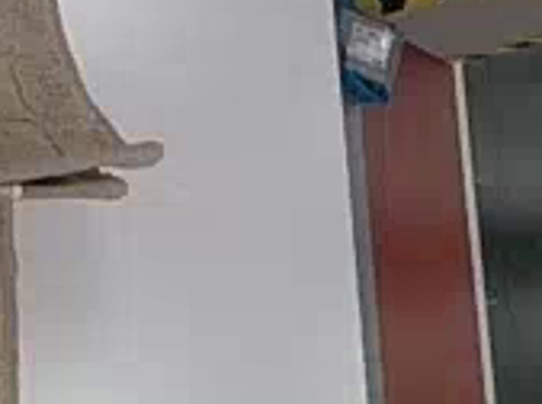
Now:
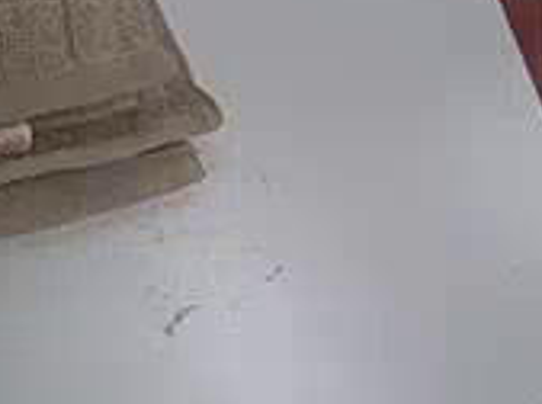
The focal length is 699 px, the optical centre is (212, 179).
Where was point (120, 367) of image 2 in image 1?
out of view
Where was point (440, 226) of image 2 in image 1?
out of view
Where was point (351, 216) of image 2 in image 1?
out of view
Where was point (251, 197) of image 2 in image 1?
out of view
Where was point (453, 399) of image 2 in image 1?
out of view
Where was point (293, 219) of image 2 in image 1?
out of view
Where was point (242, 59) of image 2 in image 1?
out of view
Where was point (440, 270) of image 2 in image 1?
out of view
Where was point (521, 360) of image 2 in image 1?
out of view
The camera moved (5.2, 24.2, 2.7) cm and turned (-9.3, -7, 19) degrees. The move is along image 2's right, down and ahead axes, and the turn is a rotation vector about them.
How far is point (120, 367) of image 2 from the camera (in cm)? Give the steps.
In image 1: out of view, so can't triangulate
Depth ≈ 22.7 cm
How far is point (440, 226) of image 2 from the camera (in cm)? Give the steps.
In image 1: out of view, so can't triangulate
Depth ≈ 34.9 cm
